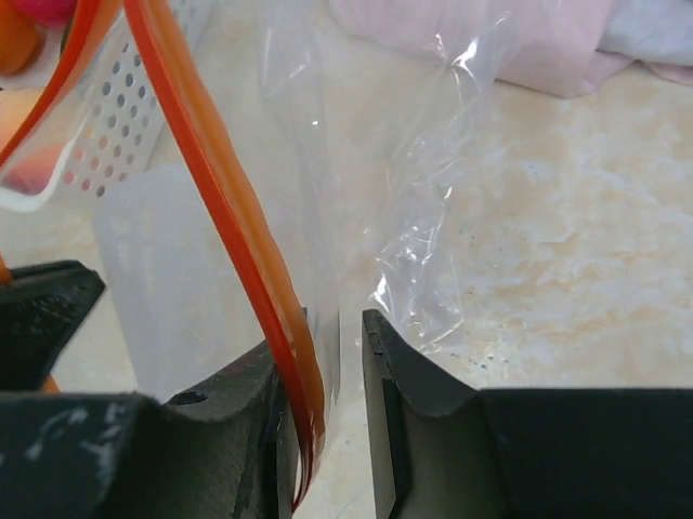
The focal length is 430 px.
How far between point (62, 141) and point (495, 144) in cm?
28.1

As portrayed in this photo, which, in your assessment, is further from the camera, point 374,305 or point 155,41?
point 374,305

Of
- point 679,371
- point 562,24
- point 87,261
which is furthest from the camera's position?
point 87,261

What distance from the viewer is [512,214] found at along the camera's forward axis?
29.4cm

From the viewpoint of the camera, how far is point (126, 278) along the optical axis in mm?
318

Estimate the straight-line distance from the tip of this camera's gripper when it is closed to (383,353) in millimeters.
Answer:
46

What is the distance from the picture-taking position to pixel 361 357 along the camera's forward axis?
0.291 m

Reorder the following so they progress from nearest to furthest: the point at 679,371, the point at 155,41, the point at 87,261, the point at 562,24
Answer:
the point at 155,41 → the point at 562,24 → the point at 679,371 → the point at 87,261

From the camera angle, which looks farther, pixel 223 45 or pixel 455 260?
pixel 223 45

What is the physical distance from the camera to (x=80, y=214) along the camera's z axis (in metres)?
0.328

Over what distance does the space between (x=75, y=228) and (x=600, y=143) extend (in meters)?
0.394

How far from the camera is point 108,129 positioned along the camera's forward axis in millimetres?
270

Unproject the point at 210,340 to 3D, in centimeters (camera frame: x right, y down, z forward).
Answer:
(-9.8, 5.6, 30.5)

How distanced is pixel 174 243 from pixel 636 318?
0.327 m

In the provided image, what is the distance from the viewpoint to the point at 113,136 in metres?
0.275

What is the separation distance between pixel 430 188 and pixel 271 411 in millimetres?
250

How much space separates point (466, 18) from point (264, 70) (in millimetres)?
152

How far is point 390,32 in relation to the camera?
30.3 cm

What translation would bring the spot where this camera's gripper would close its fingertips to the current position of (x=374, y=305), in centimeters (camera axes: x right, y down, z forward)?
(2.3, 0.9, 14.6)

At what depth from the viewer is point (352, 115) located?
31.5cm

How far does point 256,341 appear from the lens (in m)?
0.302

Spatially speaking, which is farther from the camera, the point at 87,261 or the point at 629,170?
the point at 87,261

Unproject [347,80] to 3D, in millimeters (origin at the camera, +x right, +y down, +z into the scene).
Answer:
(0, -138, 319)

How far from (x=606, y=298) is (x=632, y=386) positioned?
5.8 centimetres

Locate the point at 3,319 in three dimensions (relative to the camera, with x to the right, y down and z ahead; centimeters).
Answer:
(-10.0, 1.7, 12.2)

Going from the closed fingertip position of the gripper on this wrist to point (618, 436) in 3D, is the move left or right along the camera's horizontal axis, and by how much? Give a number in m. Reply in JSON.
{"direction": "right", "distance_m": 0.025}

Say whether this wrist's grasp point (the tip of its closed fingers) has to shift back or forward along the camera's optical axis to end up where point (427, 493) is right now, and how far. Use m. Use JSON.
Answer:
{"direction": "back", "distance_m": 0.090}
